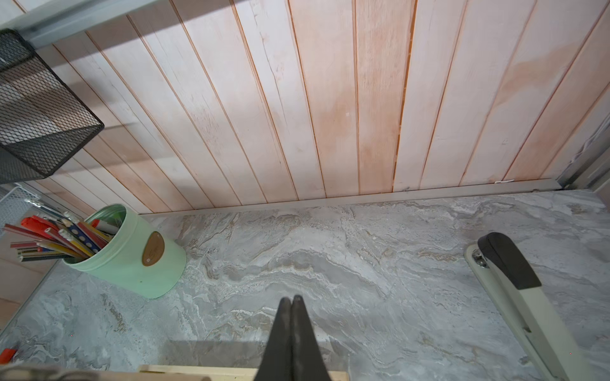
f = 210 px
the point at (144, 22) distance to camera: 0.283m
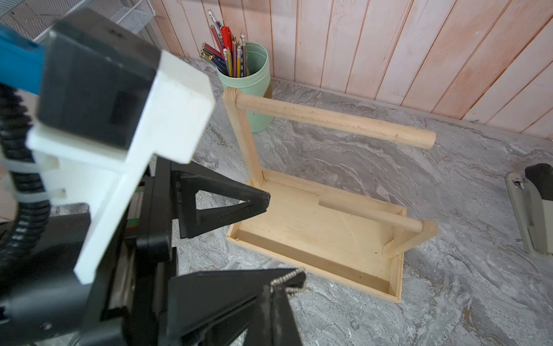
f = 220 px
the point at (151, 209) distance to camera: 0.119m
